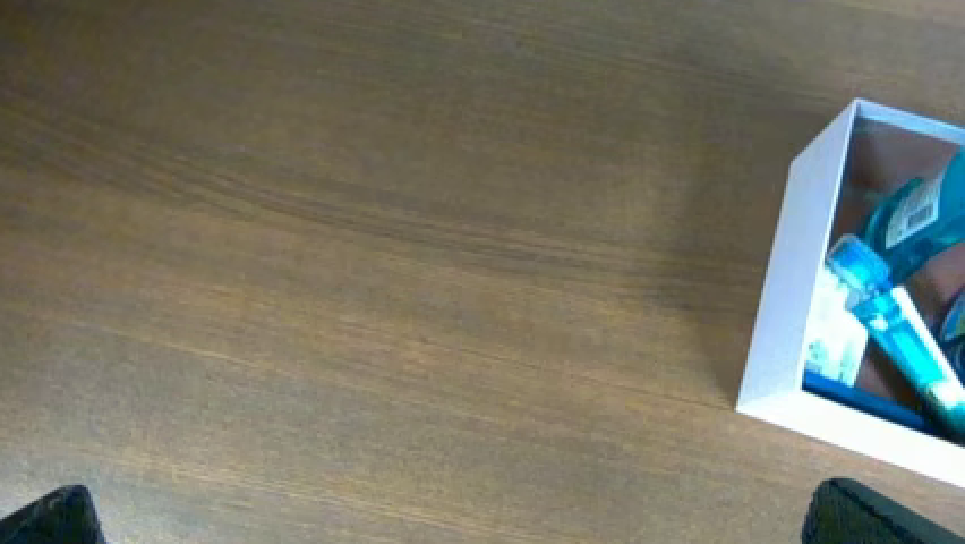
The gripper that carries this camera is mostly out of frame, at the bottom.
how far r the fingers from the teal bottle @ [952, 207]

16.5 in away.

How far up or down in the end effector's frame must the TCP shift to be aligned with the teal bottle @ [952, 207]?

Go 3.1 in down.

